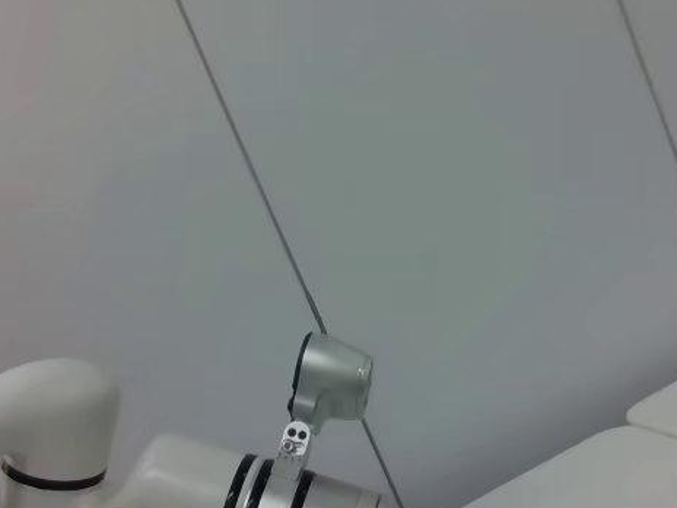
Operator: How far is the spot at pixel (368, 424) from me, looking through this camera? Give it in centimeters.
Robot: 82.9 centimeters
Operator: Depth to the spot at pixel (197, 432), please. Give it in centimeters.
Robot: 79.1 centimeters
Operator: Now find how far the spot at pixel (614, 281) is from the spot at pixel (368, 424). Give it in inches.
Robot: 11.2 inches
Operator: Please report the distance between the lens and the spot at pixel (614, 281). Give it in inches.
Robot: 34.6 inches
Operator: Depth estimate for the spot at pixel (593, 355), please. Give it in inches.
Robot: 34.5 inches
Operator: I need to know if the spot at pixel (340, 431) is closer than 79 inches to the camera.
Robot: yep
